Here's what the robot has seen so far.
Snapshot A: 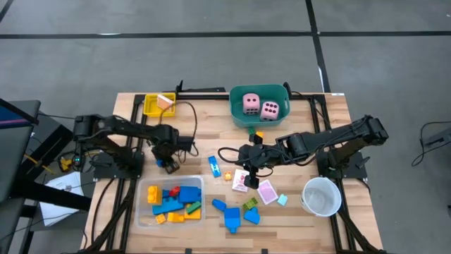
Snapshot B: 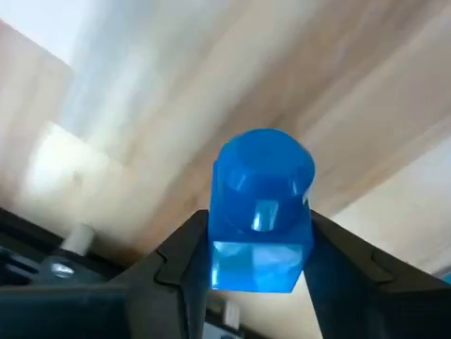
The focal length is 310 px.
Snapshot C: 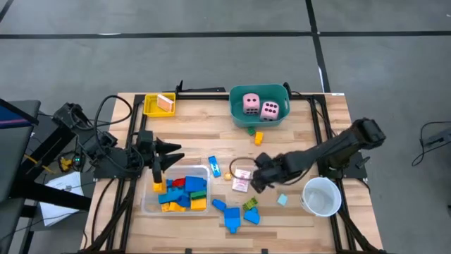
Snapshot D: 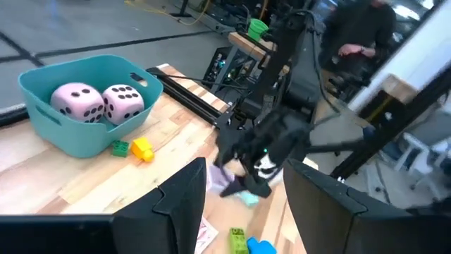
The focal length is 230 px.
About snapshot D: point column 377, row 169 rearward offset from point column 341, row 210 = 322 centimetres.
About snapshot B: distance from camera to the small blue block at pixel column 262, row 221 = 8 centimetres.
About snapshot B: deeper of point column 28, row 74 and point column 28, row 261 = Point column 28, row 261.
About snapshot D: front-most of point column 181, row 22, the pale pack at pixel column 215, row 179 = The pale pack at pixel column 215, row 179.
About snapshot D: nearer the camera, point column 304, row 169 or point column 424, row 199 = Point column 304, row 169.
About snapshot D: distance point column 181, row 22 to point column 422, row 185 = 496 centimetres.
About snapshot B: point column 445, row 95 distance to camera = 11 centimetres.
